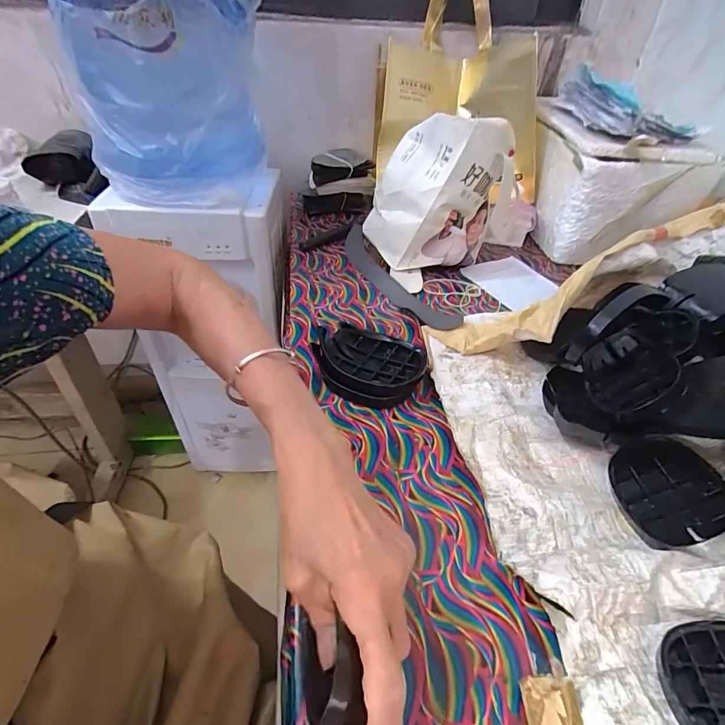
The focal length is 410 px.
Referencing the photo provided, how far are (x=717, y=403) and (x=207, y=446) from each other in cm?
103.7

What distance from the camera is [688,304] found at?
0.505 meters

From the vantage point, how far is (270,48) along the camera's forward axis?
858 millimetres

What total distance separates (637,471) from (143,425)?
1.230 m

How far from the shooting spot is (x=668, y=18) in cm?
87.4

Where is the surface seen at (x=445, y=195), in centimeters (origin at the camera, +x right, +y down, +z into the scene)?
(13.1, -26.4, 64.5)

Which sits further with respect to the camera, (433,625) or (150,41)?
(150,41)

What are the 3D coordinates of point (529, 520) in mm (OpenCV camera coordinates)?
(157, 148, 382)

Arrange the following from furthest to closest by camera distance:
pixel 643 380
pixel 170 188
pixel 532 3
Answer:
pixel 532 3 → pixel 170 188 → pixel 643 380

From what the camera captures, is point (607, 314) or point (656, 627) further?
point (607, 314)

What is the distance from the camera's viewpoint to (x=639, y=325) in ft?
1.619

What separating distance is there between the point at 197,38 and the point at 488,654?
0.768m

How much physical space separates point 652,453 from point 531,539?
0.565 feet

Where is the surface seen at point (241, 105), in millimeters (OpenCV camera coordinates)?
(-191, -406, 645)

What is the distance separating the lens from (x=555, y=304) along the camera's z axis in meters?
0.542

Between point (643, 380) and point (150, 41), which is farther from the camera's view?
point (150, 41)

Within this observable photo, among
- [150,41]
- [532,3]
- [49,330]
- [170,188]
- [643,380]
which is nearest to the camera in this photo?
[49,330]

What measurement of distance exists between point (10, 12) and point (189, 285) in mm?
911

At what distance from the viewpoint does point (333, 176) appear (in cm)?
85.9

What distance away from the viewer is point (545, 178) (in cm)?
83.6

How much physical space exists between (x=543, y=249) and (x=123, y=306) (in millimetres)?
777

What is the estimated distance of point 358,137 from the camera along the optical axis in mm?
987

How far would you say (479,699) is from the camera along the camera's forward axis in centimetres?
29.3
